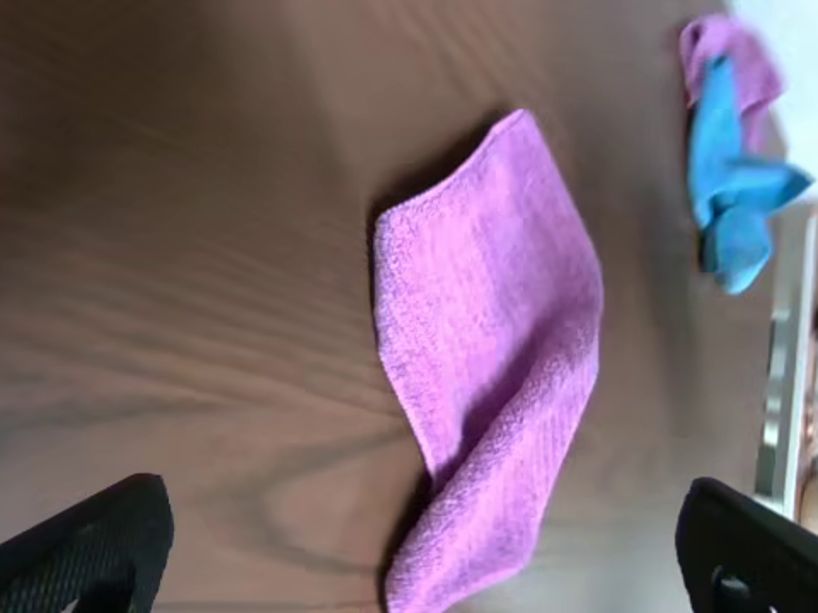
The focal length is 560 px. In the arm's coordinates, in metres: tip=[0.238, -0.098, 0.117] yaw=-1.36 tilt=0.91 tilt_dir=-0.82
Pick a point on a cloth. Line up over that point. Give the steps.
Cloth: pixel (488, 264)
Where the gripper would land: (124, 397)
Error right in the picture ≈ 0.181 m
Error up in the picture ≈ 0.051 m
Picture right, in the arm's axes = (cos(yaw), sin(yaw)) = (cos(-1.36), sin(-1.36)) = (0.209, -0.978)
Picture up, in the arm's axes = (-sin(yaw), cos(yaw)) = (0.978, 0.209)
Move = error right × picture right + error up × picture up = 0.181 × (0.209, -0.978) + 0.051 × (0.978, 0.209) = (0.088, -0.166) m
Goal = tip + move = (0.238, -0.098) + (0.088, -0.166) = (0.326, -0.264) m
Length of the move = √(0.088² + (-0.166)²) = 0.188 m
Already lined up (within 0.02 m)? 0.188 ≥ 0.02, so no
